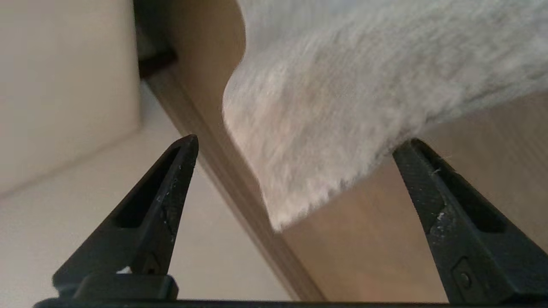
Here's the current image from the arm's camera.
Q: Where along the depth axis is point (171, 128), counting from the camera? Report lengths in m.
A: 0.707 meters
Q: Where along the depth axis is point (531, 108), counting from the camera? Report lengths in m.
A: 0.205 meters
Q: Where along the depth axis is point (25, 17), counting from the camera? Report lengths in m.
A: 0.275 meters
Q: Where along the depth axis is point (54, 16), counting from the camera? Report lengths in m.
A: 0.291 meters
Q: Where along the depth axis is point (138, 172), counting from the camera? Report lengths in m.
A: 0.647 meters
